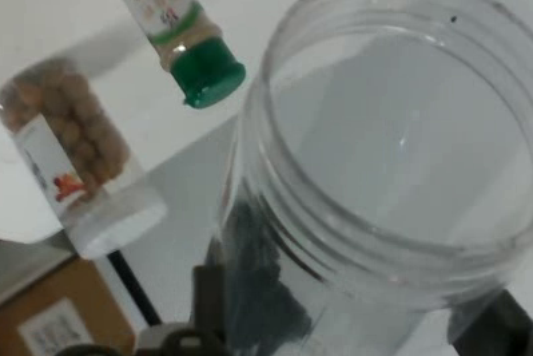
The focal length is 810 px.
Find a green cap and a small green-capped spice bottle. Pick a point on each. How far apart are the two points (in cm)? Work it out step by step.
Green cap: at (209, 72), depth ~ 41.8 cm
Small green-capped spice bottle: at (164, 6), depth ~ 42.5 cm
Gap in the image plane ~ 4.3 cm
Depth gap = 42.5 - 41.8 = 0.7 cm
Straight-line distance = sqrt(gap in the image plane**2 + depth gap**2) = sqrt(4.3**2 + 0.7**2) = 4.4 cm
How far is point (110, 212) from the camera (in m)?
0.496
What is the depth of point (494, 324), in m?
0.161
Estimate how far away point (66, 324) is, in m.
1.389
